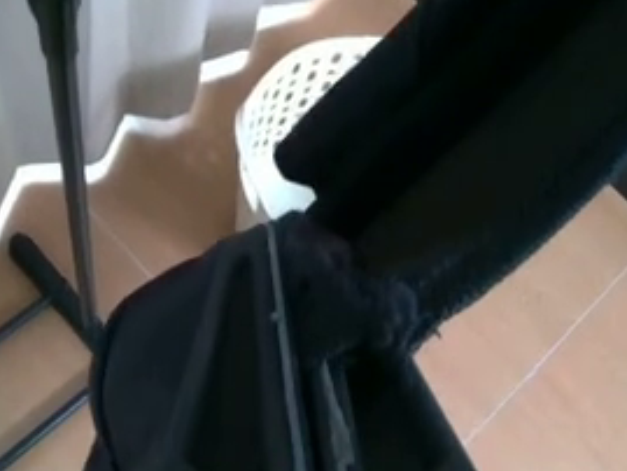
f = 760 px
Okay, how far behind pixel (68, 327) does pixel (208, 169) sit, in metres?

Pixel (208, 169) is 0.19 m farther back.

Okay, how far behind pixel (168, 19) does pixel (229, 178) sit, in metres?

Pixel (229, 178) is 0.26 m farther back.

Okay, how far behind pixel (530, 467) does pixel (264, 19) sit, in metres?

Pixel (264, 19) is 0.20 m farther back.

